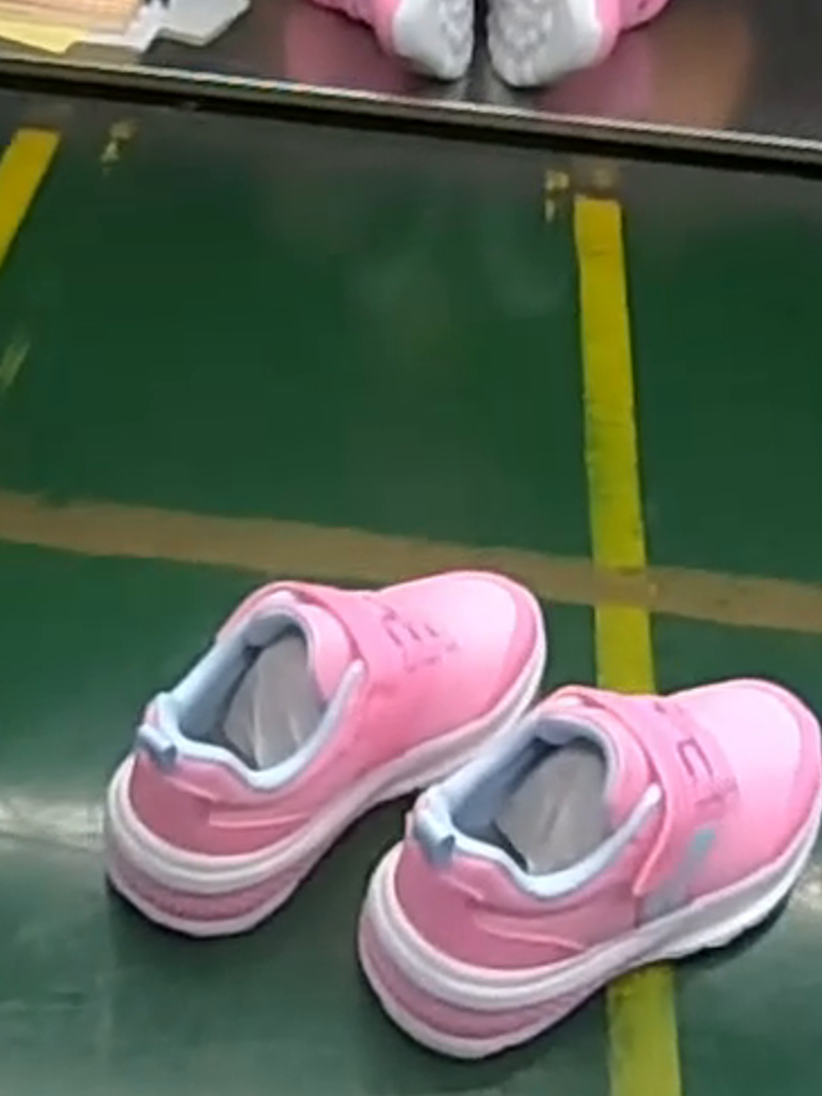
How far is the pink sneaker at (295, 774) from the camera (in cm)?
56.7
